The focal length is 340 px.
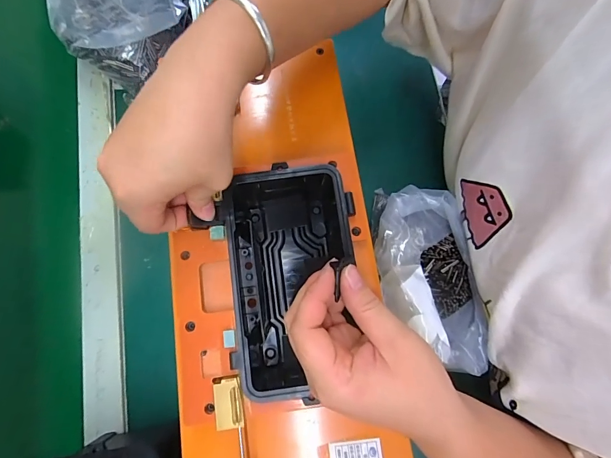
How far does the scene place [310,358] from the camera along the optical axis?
7.84 inches

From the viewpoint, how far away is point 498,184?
267mm

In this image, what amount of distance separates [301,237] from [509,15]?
0.240 meters

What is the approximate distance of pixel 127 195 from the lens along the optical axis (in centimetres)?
19.6

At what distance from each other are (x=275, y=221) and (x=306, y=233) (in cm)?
3.4

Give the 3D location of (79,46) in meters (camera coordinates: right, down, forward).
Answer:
(-0.241, -0.195, 0.351)

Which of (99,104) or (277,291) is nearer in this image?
(277,291)

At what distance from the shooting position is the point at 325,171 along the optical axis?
28.7 centimetres

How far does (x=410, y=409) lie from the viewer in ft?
0.654

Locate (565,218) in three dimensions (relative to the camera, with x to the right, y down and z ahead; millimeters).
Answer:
(168, -7, 229)

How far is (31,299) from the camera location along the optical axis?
0.742 metres

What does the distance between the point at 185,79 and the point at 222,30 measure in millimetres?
36

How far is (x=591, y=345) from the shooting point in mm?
219

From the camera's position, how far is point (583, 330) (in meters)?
0.224

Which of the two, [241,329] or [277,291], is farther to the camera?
[277,291]

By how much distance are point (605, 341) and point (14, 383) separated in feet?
3.038

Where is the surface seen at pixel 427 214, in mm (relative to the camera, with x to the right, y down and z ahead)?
(118, -15, 336)

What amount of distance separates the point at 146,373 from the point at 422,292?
0.957 ft

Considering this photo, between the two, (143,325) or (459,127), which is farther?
(143,325)

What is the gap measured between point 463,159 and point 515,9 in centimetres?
11.7

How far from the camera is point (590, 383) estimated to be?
22.1 centimetres

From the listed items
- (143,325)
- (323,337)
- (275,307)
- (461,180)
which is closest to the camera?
(323,337)

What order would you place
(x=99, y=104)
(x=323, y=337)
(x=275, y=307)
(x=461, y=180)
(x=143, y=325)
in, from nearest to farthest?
(x=323, y=337) → (x=461, y=180) → (x=275, y=307) → (x=143, y=325) → (x=99, y=104)
